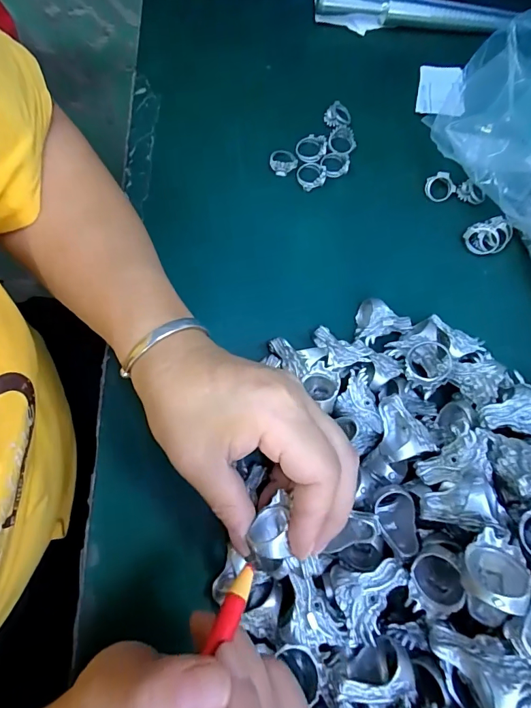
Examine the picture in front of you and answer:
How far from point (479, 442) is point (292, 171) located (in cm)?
22.7

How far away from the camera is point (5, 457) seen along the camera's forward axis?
19.5 cm

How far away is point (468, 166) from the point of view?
0.29 meters

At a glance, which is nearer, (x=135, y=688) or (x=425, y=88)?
(x=135, y=688)

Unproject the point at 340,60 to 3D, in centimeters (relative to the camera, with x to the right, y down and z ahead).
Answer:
(6.5, -26.4, 35.4)

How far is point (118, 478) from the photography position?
26.0 cm

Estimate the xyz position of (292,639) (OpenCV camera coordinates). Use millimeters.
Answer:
(11, 140, 216)

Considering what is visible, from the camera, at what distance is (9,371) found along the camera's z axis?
19.4 centimetres

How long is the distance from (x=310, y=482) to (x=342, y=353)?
0.356 ft

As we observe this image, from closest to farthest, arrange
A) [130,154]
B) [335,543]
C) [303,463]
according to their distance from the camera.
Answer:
[303,463], [335,543], [130,154]

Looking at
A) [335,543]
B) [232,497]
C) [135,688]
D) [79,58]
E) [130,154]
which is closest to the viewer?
[135,688]

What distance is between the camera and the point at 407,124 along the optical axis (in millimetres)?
339

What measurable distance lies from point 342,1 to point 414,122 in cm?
12.4

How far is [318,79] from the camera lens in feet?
1.14

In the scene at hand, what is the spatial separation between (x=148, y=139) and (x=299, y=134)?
122mm

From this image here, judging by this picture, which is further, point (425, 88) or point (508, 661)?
point (425, 88)

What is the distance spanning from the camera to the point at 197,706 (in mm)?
138

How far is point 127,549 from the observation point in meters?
0.25

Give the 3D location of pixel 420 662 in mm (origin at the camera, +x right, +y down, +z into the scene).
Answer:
(73, 147, 216)

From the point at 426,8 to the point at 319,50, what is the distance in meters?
0.09

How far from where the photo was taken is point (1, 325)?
18.9 centimetres

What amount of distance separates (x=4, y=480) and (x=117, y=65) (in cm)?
142.1

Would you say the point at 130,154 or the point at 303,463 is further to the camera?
the point at 130,154
